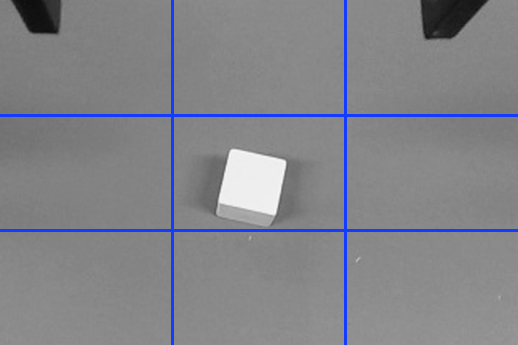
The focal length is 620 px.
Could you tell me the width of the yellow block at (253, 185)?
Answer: To fit around the yellow block at (253, 185), the fingers should spread 5.3 centimetres.
